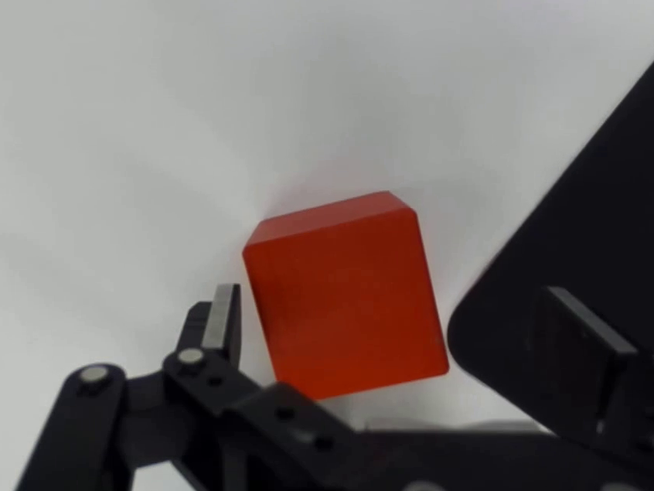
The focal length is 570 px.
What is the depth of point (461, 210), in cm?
21.2
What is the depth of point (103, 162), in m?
0.221
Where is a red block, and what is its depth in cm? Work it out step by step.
Pixel: (336, 264)
Edges: (259, 316), (429, 279)
Apparent span = √((429 - 259)² + (316 - 279)²) = 174 px
Physical span ≈ 5.2 cm
Distance from the camera = focal length × physical span / apparent span = 570 × 5.2 / 174 = 17.0 cm
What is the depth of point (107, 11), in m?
0.211
